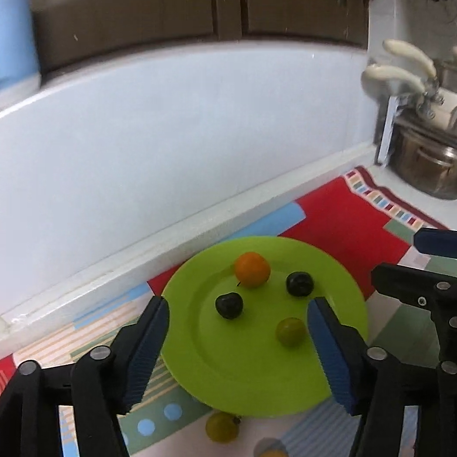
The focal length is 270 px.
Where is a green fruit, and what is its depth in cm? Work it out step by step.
Pixel: (290, 331)
Endpoints: (280, 342), (302, 320)
Size in pixels = sqrt((302 - 280)**2 + (342 - 320)**2) = 31 px
Physical size ~ 2.9 cm
Depth = focal length * physical size / size in pixels = 270 * 2.9 / 31 = 25.3 cm
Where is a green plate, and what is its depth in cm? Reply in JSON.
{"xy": [235, 366], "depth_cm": 23.1}
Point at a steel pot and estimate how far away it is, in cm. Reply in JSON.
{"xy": [438, 169], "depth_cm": 39.9}
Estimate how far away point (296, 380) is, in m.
0.21
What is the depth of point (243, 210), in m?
0.35
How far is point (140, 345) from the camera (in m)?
0.08
